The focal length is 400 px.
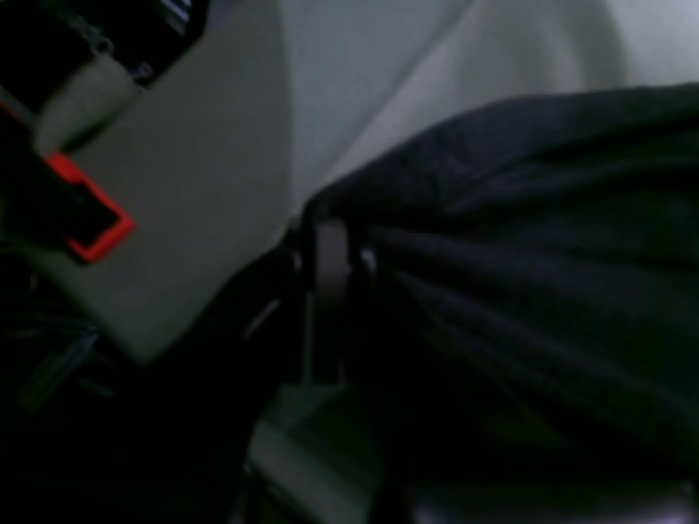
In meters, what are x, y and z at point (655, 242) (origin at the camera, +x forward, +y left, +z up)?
(0.210, -0.152, 0.010)

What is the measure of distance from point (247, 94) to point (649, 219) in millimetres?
219

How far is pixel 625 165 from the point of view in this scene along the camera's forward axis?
0.209 metres

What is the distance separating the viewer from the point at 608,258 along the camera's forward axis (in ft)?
0.676

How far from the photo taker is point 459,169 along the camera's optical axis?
7.54 inches

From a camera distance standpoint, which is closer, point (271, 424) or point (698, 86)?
point (271, 424)

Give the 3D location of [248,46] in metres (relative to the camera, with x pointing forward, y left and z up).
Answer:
(0.220, 0.058, 0.122)

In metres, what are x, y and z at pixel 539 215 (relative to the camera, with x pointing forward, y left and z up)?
(0.203, -0.093, 0.023)

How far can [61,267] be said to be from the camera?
0.181m

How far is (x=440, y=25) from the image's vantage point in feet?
0.779

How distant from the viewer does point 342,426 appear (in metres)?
0.180

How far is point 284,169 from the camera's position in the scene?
8.11 inches

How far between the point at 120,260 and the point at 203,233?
4.2 cm

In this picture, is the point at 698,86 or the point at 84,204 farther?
the point at 698,86

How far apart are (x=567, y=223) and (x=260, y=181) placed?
15.6cm

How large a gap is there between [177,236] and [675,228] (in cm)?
25.1

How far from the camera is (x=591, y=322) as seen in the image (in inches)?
7.50

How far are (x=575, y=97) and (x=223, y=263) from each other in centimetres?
20.2

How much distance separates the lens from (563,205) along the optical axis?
20.6 centimetres

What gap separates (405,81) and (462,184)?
0.077m

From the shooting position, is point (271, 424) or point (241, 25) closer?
point (271, 424)
